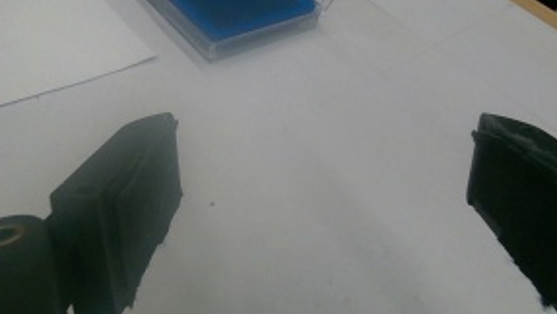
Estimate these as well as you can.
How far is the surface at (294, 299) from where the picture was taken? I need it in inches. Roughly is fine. roughly 6 in
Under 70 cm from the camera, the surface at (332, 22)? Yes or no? yes
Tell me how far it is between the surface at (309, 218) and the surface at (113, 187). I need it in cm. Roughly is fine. roughly 12 cm
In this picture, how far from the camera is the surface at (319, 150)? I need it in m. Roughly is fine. roughly 0.21 m
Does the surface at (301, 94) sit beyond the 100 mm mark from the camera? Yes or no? yes
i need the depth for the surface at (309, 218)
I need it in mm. roughly 182 mm
